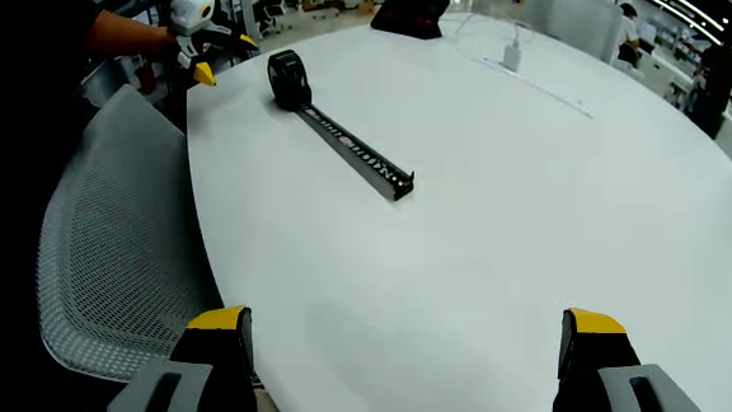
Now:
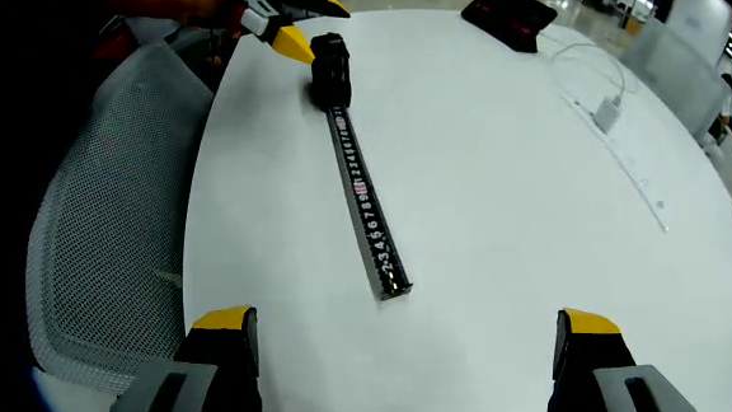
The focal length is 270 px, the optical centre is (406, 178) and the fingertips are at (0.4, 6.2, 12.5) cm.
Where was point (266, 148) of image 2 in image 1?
[250, 148]
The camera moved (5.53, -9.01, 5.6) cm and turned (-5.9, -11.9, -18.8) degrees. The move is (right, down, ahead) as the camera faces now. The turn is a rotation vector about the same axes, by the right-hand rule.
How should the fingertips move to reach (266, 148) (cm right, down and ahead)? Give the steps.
Match in image 1: (250, 148)
Lens distortion: noticeable, but triangulation still works here
With the camera's turn undone = (250, 148) rotated by (5.9, 11.9, 18.8) degrees = (335, 86)
Disparity in x = 335 - 266 = 69 px
Pixels from centre = 335 - 406 = -71 px
Depth = (focal length × move right - pixels from centre × move ahead) / disparity = (270 × 5.53 - (-71) × 5.6) / 69 = (1493.1 - (-397.6)) / 69 = 1890.7 / 69 = 27.4 cm
Right of the camera ≈ -15.9 cm
Down from the camera ≈ -3.4 cm
Offset = (right, down, depth) - fingertips = (-15.9, -3.4, 27.4) - (0.4, 6.2, 12.5) = (-16.3, -9.6, 14.9) cm
Between the fingers? no
